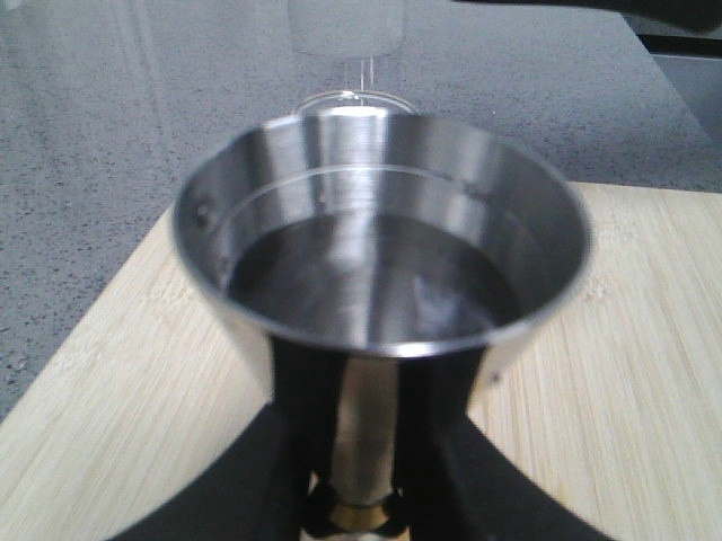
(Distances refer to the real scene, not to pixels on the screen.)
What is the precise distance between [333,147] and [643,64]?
0.484 m

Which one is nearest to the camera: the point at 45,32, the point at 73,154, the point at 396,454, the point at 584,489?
the point at 396,454

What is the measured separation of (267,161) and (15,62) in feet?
1.593

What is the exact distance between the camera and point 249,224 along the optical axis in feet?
0.259

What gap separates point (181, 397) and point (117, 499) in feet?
0.114

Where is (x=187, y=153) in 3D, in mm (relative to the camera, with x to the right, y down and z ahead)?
(-107, -58, 343)

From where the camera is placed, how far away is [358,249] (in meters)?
0.089

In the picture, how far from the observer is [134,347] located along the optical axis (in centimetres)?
19.5

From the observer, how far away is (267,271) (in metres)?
0.083

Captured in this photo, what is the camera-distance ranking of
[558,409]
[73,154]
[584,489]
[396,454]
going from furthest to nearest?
[73,154] → [558,409] → [584,489] → [396,454]

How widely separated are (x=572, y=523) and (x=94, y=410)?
0.506ft

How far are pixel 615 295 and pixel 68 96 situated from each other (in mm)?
385

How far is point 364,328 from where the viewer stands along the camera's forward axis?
8.6 cm

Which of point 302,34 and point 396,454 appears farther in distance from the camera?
point 302,34

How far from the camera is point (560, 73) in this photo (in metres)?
0.457

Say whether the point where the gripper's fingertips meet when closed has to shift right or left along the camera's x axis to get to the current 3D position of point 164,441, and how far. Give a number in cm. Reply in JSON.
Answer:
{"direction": "left", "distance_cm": 5.9}

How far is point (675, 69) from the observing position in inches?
27.04

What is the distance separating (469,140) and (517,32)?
51.3 centimetres

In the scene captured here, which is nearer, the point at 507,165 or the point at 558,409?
the point at 507,165

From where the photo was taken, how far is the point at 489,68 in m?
0.466

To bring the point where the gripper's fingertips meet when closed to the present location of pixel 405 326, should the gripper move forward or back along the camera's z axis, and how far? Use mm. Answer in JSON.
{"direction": "back", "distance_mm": 30}

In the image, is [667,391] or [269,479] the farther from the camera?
[667,391]

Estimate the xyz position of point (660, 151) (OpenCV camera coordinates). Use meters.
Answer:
(0.188, -0.061, 0.354)

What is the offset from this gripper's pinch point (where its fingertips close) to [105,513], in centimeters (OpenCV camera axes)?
(-6.8, 3.8, 3.4)

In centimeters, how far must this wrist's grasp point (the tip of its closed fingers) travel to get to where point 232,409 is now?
7.4

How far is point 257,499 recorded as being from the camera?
0.242 ft

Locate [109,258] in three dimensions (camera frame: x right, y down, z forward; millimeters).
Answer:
(-118, 5, 262)
